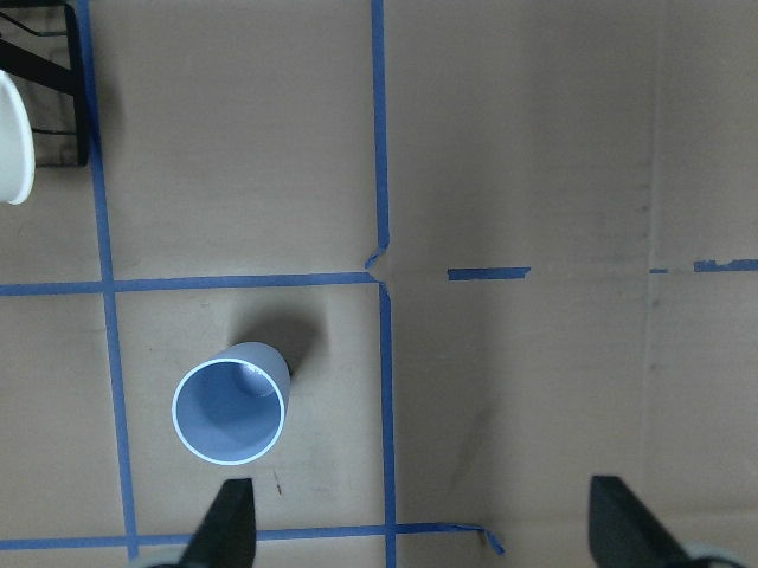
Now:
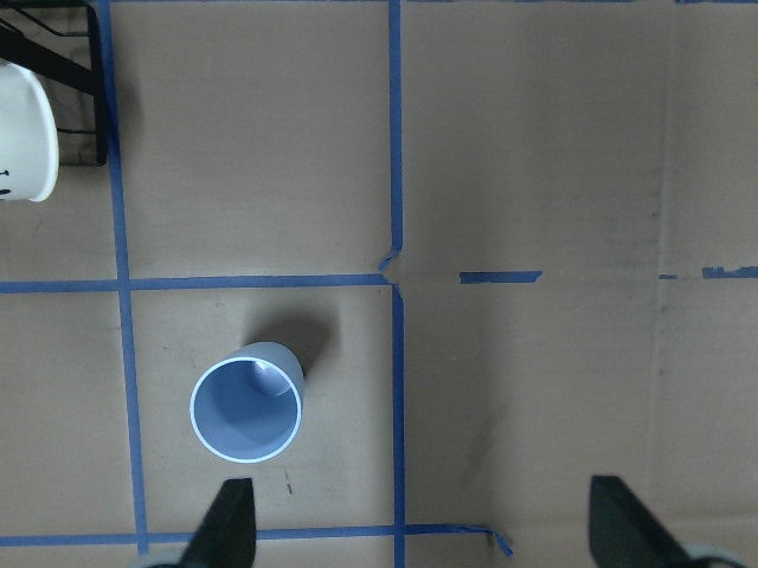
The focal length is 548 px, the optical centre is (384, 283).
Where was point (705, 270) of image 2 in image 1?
[696, 263]
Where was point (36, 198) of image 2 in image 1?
[14, 200]
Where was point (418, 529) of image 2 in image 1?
[409, 528]
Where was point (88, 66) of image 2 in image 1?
[67, 66]
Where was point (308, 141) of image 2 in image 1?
[291, 138]
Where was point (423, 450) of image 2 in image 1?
[413, 449]
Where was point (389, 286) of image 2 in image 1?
[375, 285]
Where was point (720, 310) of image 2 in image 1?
[713, 304]
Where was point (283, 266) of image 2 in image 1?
[268, 266]
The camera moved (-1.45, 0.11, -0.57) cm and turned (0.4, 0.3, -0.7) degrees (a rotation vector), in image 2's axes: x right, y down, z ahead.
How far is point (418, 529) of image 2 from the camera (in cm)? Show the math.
Same point in image 1: (409, 528)
Lens distortion: small
Corrected for the turn = (409, 528) rotated by (-0.4, -0.3, 0.7) degrees = (403, 533)
Shift in x = 403 - 418 = -15 px
Pixels from centre = 403 - 384 = 19 px
Depth = (focal length × move right - pixels from centre × move ahead) / shift = (548 × (-1.45) - 19 × (-0.57)) / (-15) = (-794.6 - (-10.83)) / (-15) = -783.77 / (-15) = 52.3 cm
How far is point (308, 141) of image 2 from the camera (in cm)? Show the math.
Same point in image 1: (291, 138)
Lens distortion: small
Corrected for the turn = (291, 138) rotated by (-0.4, -0.3, 0.7) degrees = (290, 141)
Shift in x = 290 - 308 = -18 px
Pixels from centre = 290 - 384 = -94 px
Depth = (focal length × move right - pixels from centre × move ahead) / shift = (548 × (-1.45) - (-94) × (-0.57)) / (-18) = (-794.6 - 53.58) / (-18) = -848.18 / (-18) = 47.1 cm
